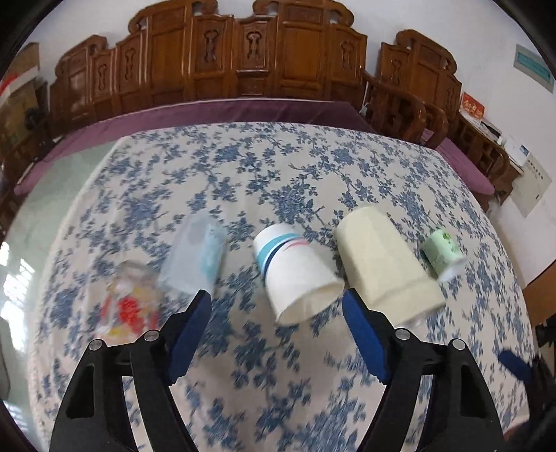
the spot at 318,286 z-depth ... 0.163 meters.
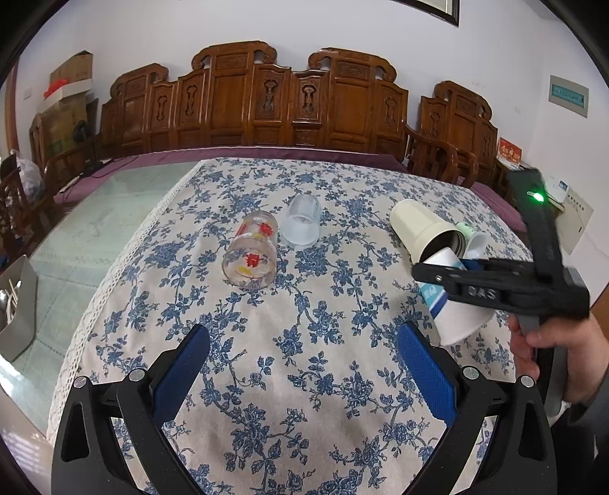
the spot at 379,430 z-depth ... 0.168 meters.
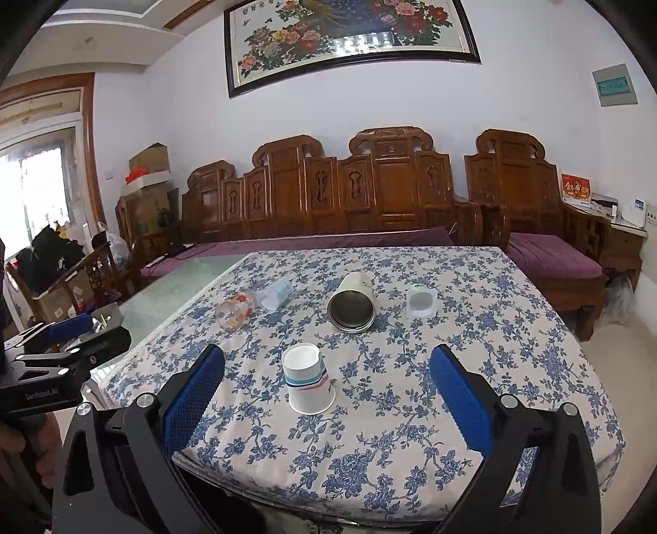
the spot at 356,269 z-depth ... 0.749 meters.
